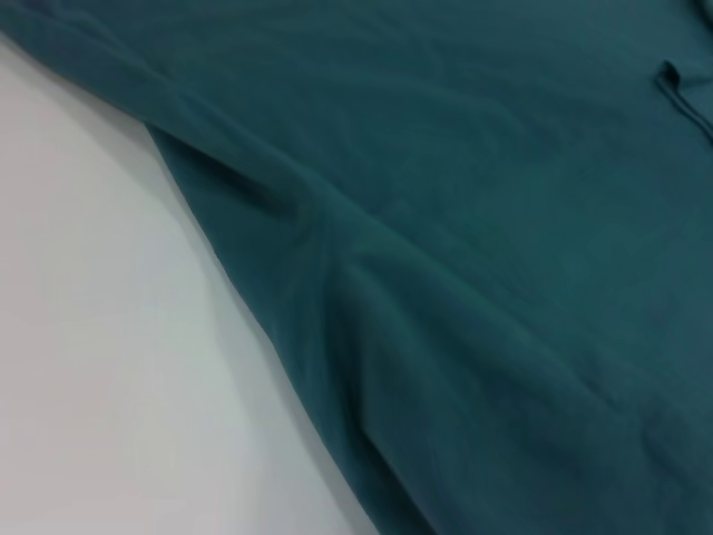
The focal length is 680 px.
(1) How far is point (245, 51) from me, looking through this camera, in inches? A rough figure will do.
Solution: It's roughly 16in from the lens.
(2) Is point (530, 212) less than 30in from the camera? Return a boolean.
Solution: true
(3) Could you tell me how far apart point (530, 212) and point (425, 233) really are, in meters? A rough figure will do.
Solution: roughly 0.06m
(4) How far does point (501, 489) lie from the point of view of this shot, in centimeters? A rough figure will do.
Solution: Somewhere near 24cm.
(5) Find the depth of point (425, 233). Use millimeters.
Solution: Estimated at 315mm.
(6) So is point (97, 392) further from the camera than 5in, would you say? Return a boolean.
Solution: true
